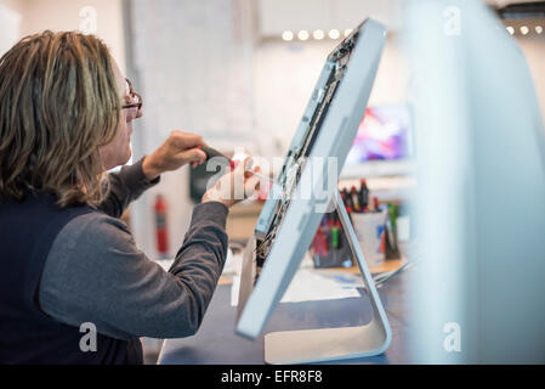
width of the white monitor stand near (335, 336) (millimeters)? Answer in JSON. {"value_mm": 182}
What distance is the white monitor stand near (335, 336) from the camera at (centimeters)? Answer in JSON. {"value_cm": 108.8}
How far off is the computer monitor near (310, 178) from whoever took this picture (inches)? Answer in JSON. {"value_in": 33.6}
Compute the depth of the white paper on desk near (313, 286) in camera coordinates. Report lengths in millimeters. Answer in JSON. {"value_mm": 1328}
